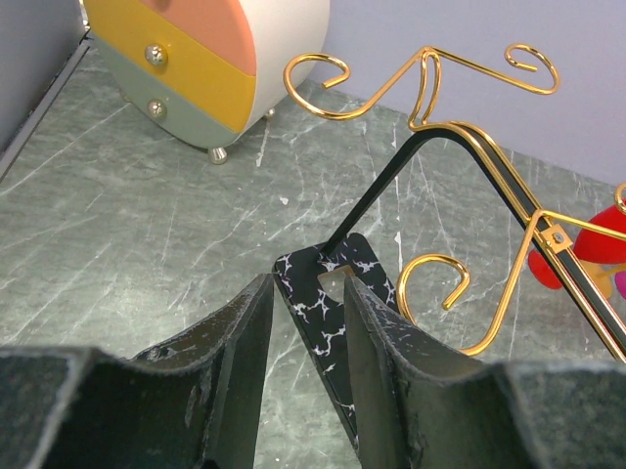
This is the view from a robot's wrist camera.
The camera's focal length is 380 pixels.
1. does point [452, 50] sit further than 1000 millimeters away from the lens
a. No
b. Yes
a
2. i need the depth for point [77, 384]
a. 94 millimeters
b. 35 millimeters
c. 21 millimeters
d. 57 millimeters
b
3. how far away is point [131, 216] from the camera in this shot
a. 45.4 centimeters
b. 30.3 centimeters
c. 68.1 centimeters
a
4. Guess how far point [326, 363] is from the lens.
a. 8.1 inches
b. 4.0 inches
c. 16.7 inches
c
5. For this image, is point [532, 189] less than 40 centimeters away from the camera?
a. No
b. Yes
a
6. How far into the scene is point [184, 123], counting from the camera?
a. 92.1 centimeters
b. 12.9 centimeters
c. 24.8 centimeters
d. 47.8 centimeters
d
